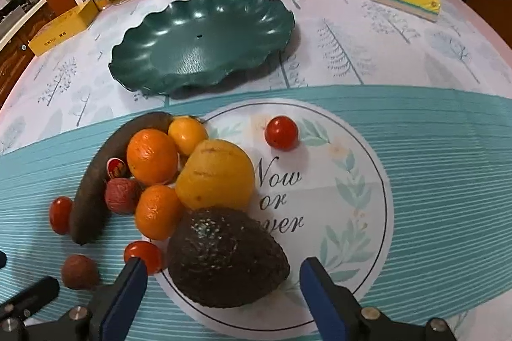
(1) Which of the tangerine seen at x=150, y=152 or the dark bumpy avocado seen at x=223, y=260 could the wrist camera touch with a longer straight move?
Solution: the tangerine
(2) Stitching this image onto the left end of a panorama, would the tangerine seen at x=150, y=152 sit nearer the stitch line than the far edge?
Solution: no
(3) For which would a laser rangefinder at the camera measure a longer light flight time: the dark bumpy avocado or the tangerine seen at x=150, y=152?
Solution: the tangerine
(4) Suppose the image is mirrored top-to-bottom; is the dark bumpy avocado then positioned lower in it than the tangerine seen at x=150, y=152?
Solution: no
